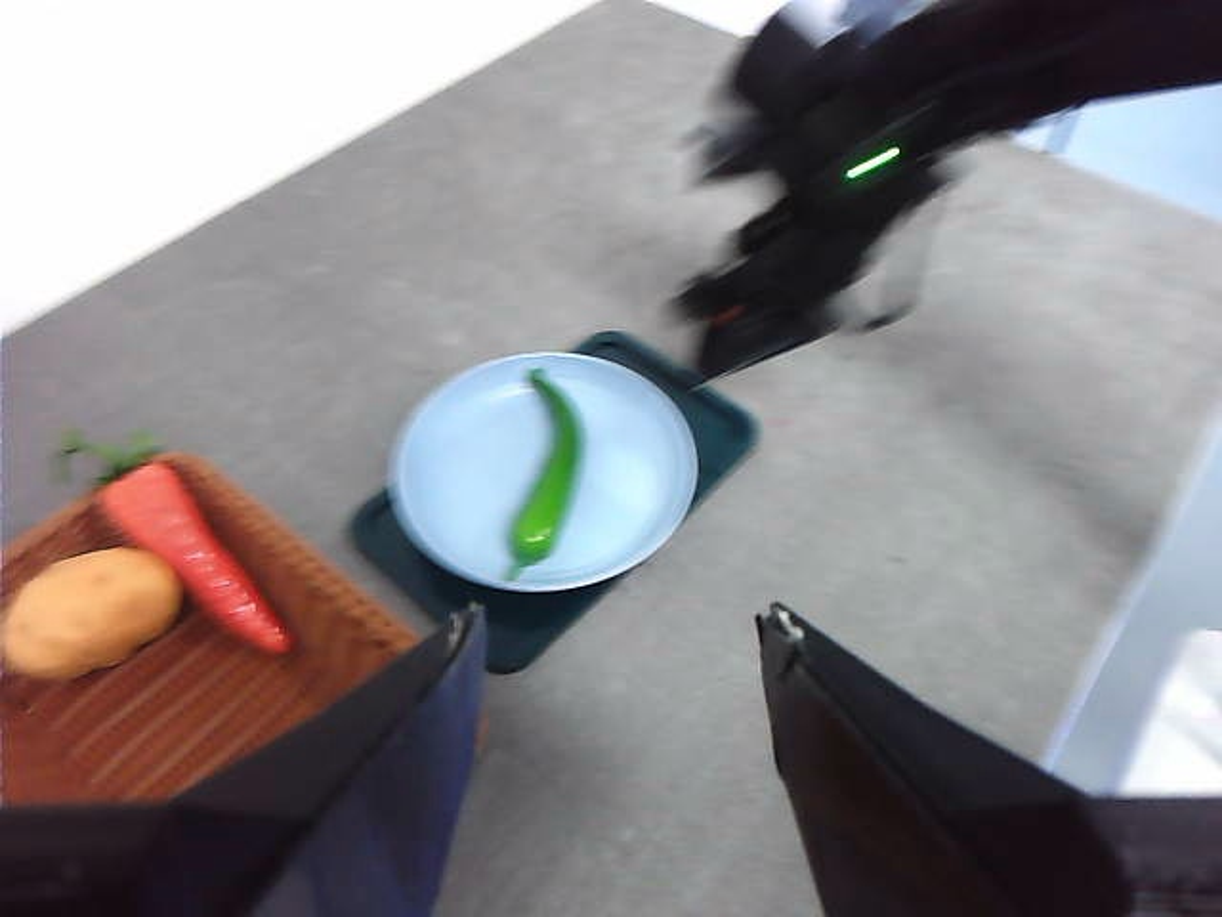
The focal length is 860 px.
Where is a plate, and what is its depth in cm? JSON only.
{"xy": [468, 457], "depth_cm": 61.5}
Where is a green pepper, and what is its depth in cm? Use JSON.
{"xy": [537, 526], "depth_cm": 55.5}
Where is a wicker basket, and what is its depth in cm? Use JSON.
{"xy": [142, 726], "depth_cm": 48.5}
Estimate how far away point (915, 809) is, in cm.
8.0
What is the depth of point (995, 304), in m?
0.73
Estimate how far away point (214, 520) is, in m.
0.52
